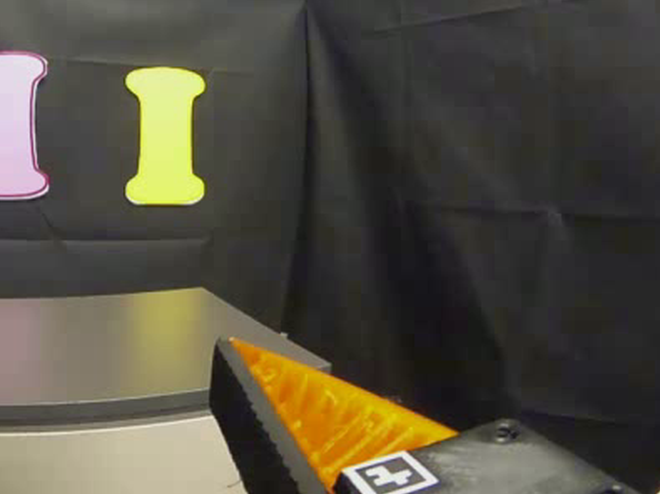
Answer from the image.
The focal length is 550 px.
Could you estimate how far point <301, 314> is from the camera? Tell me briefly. Around 1185 millimetres.
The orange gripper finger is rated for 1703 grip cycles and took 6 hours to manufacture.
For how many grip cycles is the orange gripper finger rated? 1703 grip cycles
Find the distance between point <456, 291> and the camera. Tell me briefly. Approximately 919 millimetres.
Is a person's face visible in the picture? No, none is visible.
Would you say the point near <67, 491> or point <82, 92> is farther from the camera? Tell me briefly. Point <82, 92>, by depth.
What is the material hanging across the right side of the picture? Black fabric
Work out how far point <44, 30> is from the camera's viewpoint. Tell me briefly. I'd say 827 millimetres.
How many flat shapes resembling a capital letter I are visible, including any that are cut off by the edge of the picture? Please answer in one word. Two
